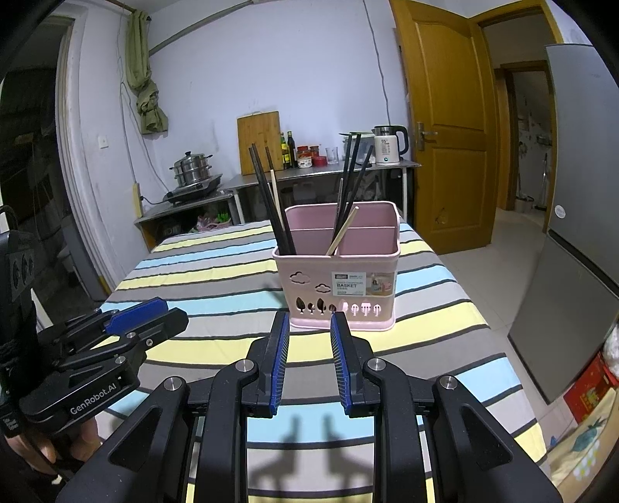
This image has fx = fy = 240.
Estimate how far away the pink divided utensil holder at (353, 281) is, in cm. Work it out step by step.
True size: about 13.7 cm
Opposite edges: (277, 266), (397, 266)
Apparent size = 397 - 277 = 120 px
Distance from the camera = focal length * true size / apparent size = 240 * 13.7 / 120 = 27.4 cm
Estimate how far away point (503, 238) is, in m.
1.728
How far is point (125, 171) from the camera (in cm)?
114.2
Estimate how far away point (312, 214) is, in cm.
33.6
